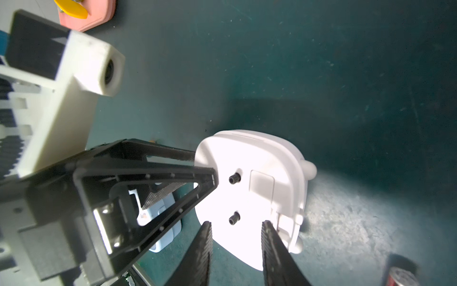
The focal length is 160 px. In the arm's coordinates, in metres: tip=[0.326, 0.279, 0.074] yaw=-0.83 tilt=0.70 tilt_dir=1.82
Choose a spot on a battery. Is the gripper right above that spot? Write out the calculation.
Battery: at (402, 276)
Where the gripper would land: (254, 211)
Gap right in the picture ≈ 0.084 m
Gap up in the picture ≈ -0.027 m
Picture right, in the arm's axes = (cos(yaw), sin(yaw)) = (cos(-0.83), sin(-0.83)) = (0.675, -0.738)
Picture up, in the arm's axes = (-sin(yaw), cos(yaw)) = (0.738, 0.675)
Move = gap right * picture right + gap up * picture up = 0.084 * (0.675, -0.738) + (-0.027) * (0.738, 0.675) = (0.037, -0.080) m
New position = tip + move = (0.326, 0.279) + (0.037, -0.080) = (0.363, 0.199) m
Distance to move = sqrt(0.037^2 + (-0.080)^2) = 0.088 m
Lined up (within 0.02 m)? 0.088 >= 0.02, so no
